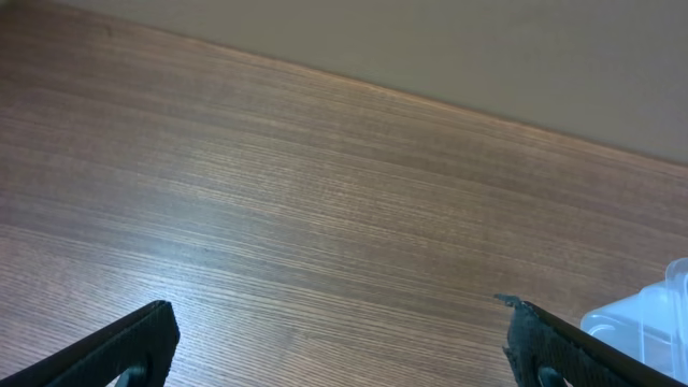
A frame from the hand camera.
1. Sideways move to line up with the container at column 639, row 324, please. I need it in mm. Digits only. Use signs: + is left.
-240
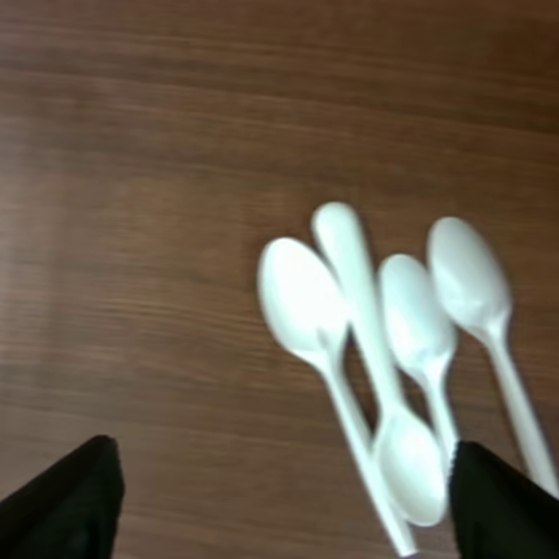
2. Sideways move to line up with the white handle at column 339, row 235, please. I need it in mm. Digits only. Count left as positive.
-26
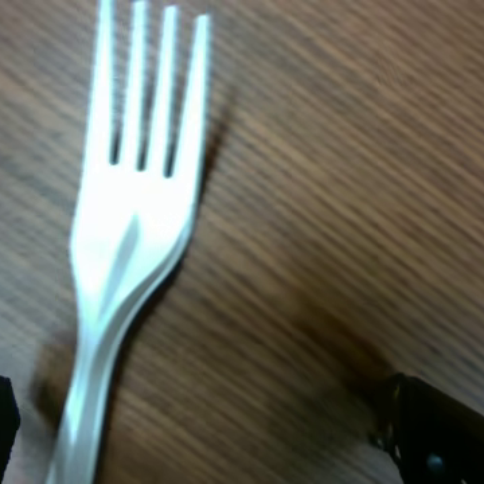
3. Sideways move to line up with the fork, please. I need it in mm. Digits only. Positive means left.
+16
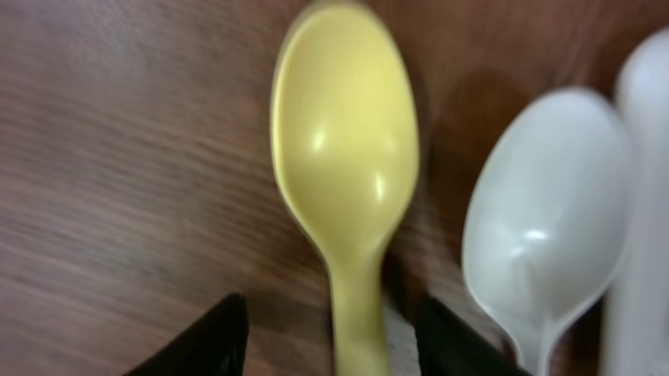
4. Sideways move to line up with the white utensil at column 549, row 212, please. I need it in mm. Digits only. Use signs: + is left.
-52
